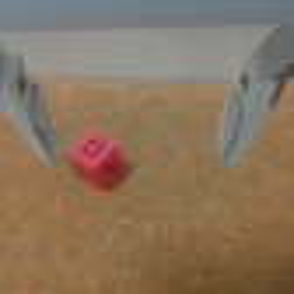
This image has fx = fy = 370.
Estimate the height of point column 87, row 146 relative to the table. ~3.5 cm
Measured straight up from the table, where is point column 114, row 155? ~2.6 cm
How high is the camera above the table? ~28.0 cm
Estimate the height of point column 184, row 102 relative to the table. ~0.0 cm
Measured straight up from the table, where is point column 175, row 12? ~1.7 cm
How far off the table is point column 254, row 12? ~1.6 cm
